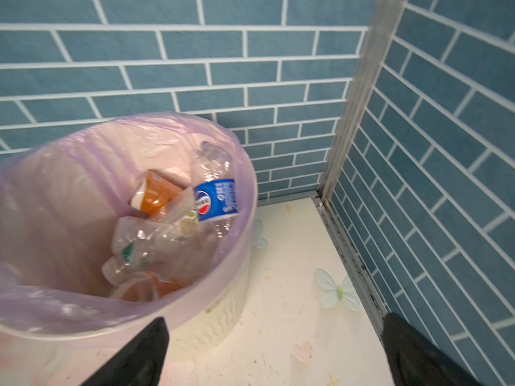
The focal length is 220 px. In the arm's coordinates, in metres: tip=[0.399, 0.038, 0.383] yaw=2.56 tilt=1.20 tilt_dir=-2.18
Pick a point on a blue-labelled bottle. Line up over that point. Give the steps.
Blue-labelled bottle: pixel (216, 200)
Going straight down, the gripper lands: below the image
Offset right in the image ~ -0.063 m
Offset up in the image ~ 0.154 m
Image right, in the arm's axes = (cos(yaw), sin(yaw)) = (cos(2.56), sin(2.56)) = (-0.836, 0.549)
Image up, in the arm's axes = (-sin(yaw), cos(yaw)) = (-0.549, -0.836)
Move = offset right * image right + offset up * image up = -0.063 * (-0.836, 0.549) + 0.154 * (-0.549, -0.836) = (-0.032, -0.163) m
Goal = tip + move = (0.399, 0.038) + (-0.032, -0.163) = (0.367, -0.125) m
Distance to move = sqrt((-0.032)**2 + (-0.163)**2) = 0.166 m
Lined up before moving (within 0.02 m)? 0.166 >= 0.02, so no
